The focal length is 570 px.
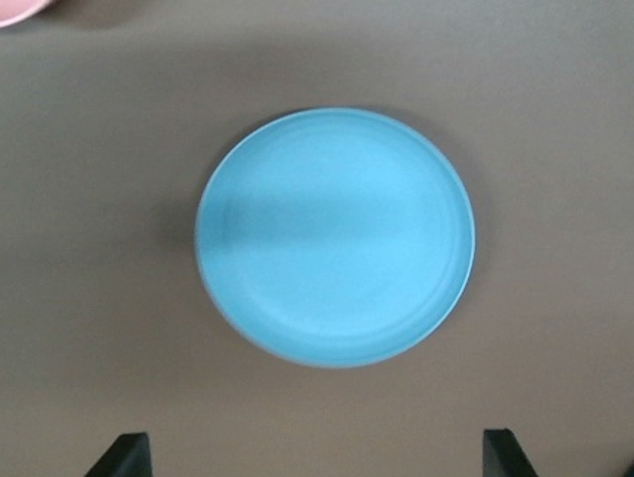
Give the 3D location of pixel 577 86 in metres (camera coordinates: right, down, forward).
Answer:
(0.178, -0.104, 0.371)

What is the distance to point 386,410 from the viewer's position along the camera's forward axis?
479 millimetres

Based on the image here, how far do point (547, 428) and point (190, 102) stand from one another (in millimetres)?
393

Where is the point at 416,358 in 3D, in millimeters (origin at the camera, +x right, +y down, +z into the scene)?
(82, 98, 458)

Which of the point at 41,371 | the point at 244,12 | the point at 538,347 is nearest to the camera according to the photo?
the point at 244,12

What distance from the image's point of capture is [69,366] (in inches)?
19.05

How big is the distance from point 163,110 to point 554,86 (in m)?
0.270

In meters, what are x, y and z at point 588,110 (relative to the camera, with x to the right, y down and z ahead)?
(0.188, -0.089, 0.376)

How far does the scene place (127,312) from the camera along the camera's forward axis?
1.513ft

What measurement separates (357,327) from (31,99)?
11.36 inches

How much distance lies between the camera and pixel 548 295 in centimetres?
43.0

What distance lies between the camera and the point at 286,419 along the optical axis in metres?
0.489

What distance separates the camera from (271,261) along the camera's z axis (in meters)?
0.434

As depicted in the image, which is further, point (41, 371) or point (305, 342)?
point (41, 371)

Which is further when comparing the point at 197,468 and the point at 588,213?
the point at 197,468

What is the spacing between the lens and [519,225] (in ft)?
1.347

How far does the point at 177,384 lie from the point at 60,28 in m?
0.285

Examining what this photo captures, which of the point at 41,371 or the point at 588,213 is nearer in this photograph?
the point at 588,213

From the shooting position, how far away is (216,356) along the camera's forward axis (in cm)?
47.1

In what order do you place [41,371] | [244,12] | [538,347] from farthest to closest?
[41,371] → [538,347] → [244,12]

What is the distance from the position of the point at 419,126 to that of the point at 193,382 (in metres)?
0.280

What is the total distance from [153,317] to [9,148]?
6.40 inches

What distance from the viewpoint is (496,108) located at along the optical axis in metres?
0.381
